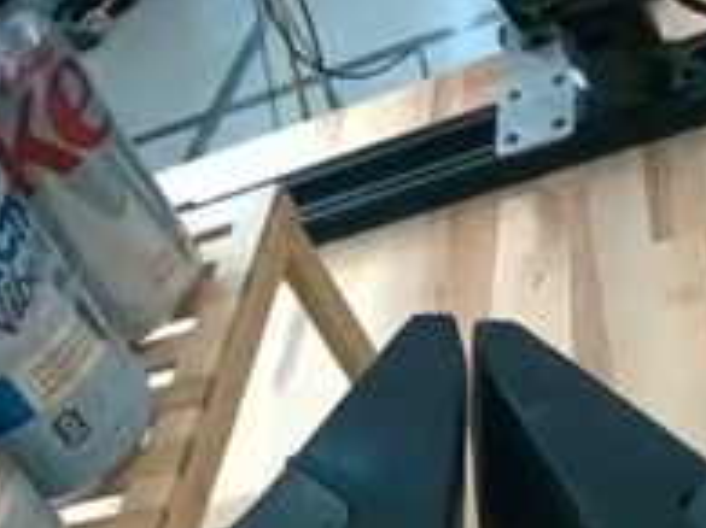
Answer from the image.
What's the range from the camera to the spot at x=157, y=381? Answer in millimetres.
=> The spot at x=157, y=381 sits about 395 mm away.
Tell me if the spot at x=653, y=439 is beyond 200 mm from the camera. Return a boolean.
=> false
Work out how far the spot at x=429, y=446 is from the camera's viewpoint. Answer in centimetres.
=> Approximately 7.8 cm.
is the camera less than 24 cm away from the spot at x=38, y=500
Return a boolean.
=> false
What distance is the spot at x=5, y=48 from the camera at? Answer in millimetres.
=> It's 364 mm away.
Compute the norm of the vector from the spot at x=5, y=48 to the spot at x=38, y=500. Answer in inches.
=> roughly 5.5 in
